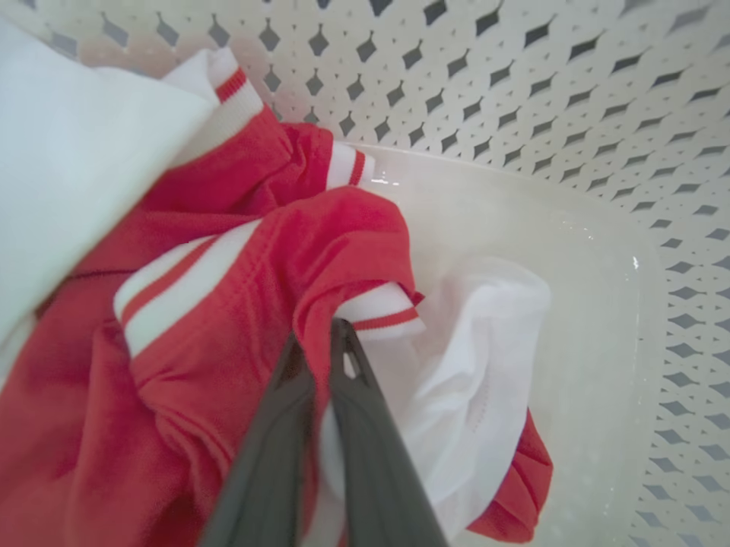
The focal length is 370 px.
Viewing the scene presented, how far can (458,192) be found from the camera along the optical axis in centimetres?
15.9

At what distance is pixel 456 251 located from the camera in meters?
0.16

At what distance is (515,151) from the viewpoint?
13.6 cm

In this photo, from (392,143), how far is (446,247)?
0.05 m

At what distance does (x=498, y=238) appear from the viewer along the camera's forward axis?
15.9cm

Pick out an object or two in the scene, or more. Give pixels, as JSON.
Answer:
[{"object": "clothes", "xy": [205, 357]}]

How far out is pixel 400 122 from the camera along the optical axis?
0.459 feet

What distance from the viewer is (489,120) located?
126 millimetres

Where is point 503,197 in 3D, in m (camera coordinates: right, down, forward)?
(0.055, -0.030, 0.154)

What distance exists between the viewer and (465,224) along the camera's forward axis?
0.16 metres

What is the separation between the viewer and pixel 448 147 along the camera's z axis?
14.8 cm

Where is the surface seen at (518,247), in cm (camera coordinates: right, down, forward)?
(6.1, -1.1, 15.6)
